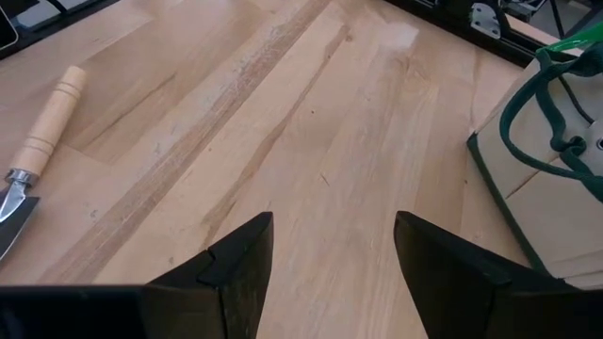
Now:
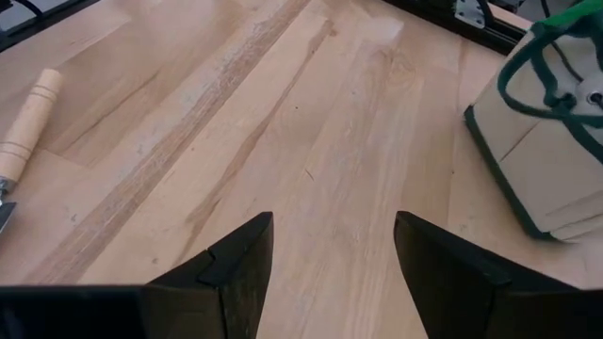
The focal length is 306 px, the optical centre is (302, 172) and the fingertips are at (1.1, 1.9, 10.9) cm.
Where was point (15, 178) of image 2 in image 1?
[38, 172]
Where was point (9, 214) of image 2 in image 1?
[32, 208]
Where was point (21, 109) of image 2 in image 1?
[46, 105]
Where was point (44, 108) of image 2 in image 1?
[68, 105]
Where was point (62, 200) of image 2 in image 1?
[82, 195]
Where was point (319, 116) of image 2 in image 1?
[335, 121]
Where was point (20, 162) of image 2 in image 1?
[43, 157]
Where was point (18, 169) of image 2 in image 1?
[41, 164]
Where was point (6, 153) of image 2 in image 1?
[30, 148]
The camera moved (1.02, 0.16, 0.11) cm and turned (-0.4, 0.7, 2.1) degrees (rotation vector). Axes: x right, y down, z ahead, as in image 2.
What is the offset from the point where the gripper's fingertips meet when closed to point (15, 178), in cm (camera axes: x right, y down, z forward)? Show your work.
In image 1: (38, 172)
Lens distortion: small
Corrected for the turn = (38, 172) rotated by (0.4, -0.7, -2.1) degrees = (32, 180)
Shift in x = 32 - 15 = 17 px
Pixels from centre = 32 - 302 = -270 px
Depth = (focal length · move right - pixels from centre · move ahead) / shift = (306 · 1.02 - (-270) · 0.11) / 17 = (312.12 - (-29.7)) / 17 = 341.82 / 17 = 20.1 cm
Right of the camera ≈ -19.1 cm
Down from the camera ≈ 0.4 cm
From the fingertips = (right, down, depth) - fingertips = (-19.1, 0.4, 20.1) - (1.1, 1.9, 10.9) = (-20.2, -1.5, 9.2) cm
Between the fingers? no
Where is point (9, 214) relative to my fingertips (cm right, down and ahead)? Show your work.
In image 1: (32, 208)
Lens distortion: small
Corrected for the turn = (32, 208) rotated by (0.4, -0.7, -2.1) degrees = (27, 216)
Shift in x = 27 - 9 = 18 px
Pixels from centre = 27 - 302 = -275 px
Depth = (focal length · move right - pixels from centre · move ahead) / shift = (306 · 1.02 - (-275) · 0.11) / 18 = (312.12 - (-30.25)) / 18 = 342.37 / 18 = 19.0 cm
Right of the camera ≈ -18.4 cm
Down from the camera ≈ 2.6 cm
From the fingertips = (right, down, depth) - fingertips = (-18.4, 2.6, 19.0) - (1.1, 1.9, 10.9) = (-19.5, 0.7, 8.1) cm
Between the fingers? no
